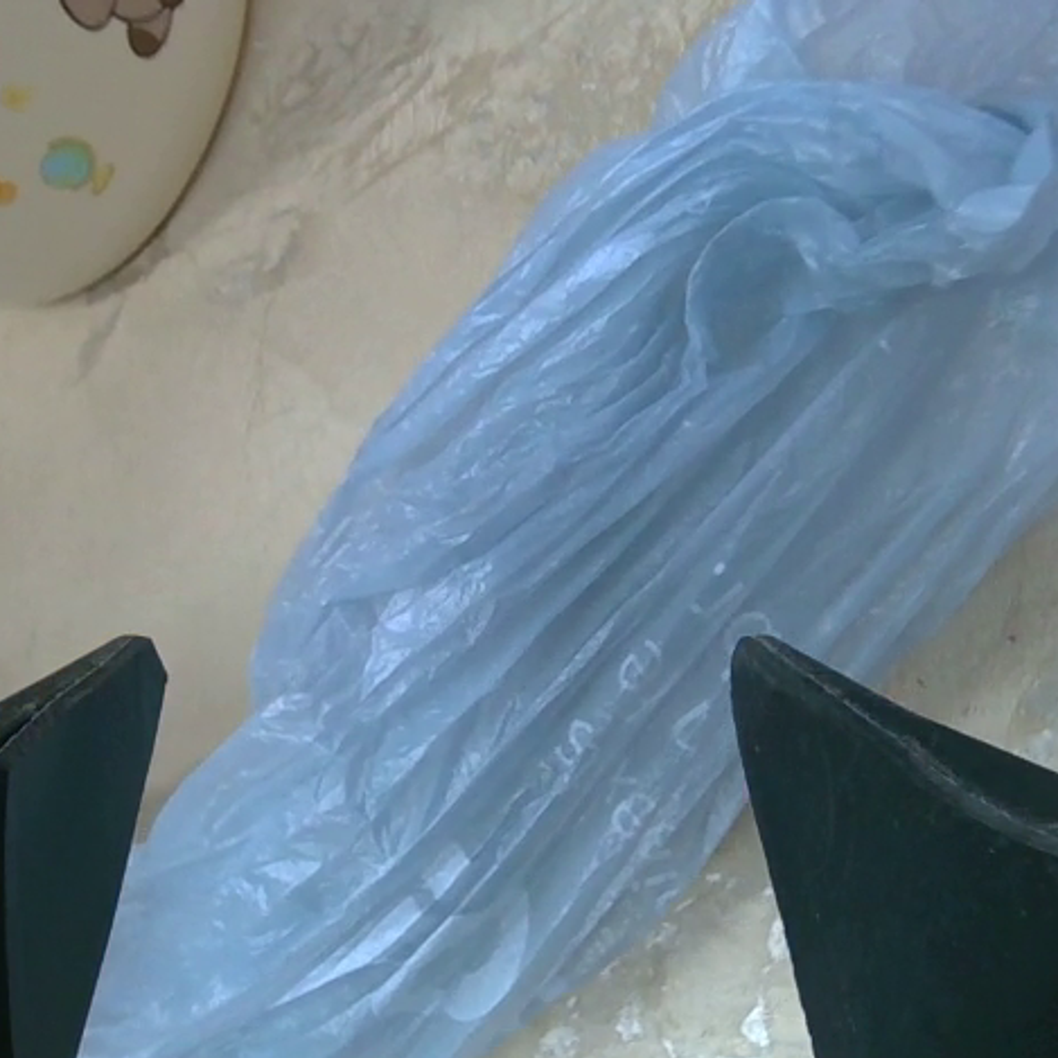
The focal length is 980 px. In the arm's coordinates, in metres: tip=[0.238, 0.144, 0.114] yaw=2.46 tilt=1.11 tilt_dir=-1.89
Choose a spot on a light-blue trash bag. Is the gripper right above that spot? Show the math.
Light-blue trash bag: pixel (644, 427)
Spot straight below the gripper: (705, 656)
Gap right in the picture ~ 0.015 m, ignoring height (the point only appears left of the landing spot because of the viewpoint)
Gap up in the picture ~ 0.040 m
Picture right, in the arm's axes = (cos(yaw), sin(yaw)) = (cos(2.46), sin(2.46)) = (-0.777, 0.630)
Picture up, in the arm's axes = (-sin(yaw), cos(yaw)) = (-0.630, -0.777)
Move = gap right * picture right + gap up * picture up = 0.015 * (-0.777, 0.630) + 0.040 * (-0.630, -0.777) = (-0.037, -0.022) m
Target = tip + move = (0.238, 0.144) + (-0.037, -0.022) = (0.201, 0.122) m
Length of the move = sqrt((-0.037)**2 + (-0.022)**2) = 0.043 m
Lined up (within 0.02 m)? 0.043 >= 0.02, so no
